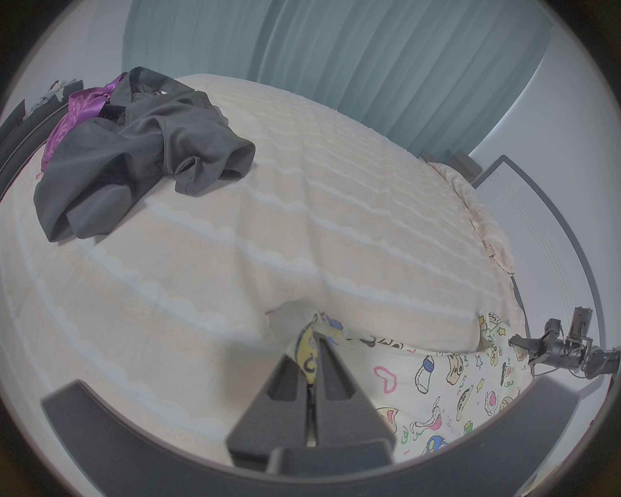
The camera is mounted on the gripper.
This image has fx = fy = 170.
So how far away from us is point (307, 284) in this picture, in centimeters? Roughly 15.6 centimeters.
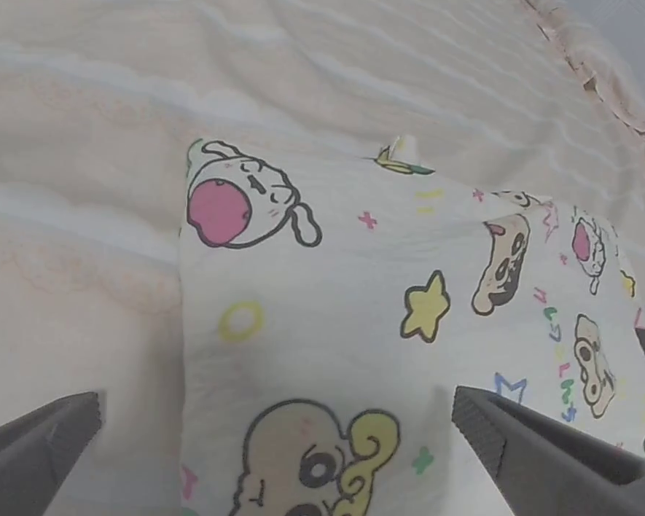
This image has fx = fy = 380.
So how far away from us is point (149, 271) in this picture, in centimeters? Roughly 11.5 centimeters.
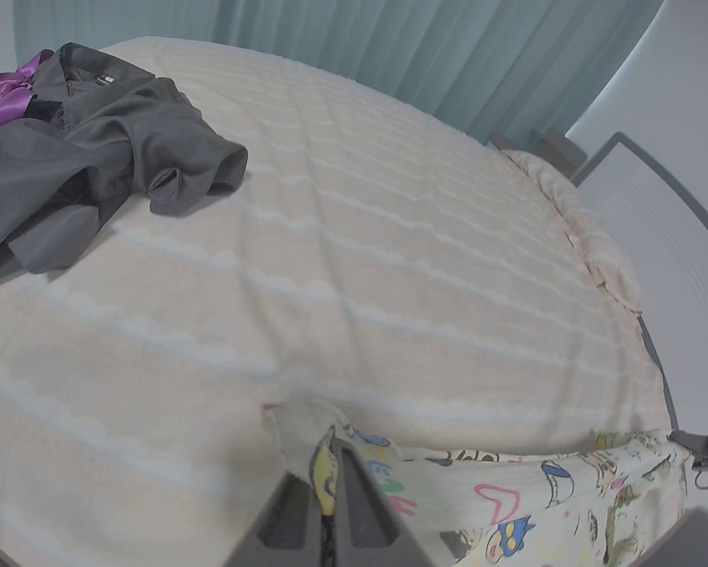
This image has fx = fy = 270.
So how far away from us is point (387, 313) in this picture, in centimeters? Roughly 23.8 centimeters.
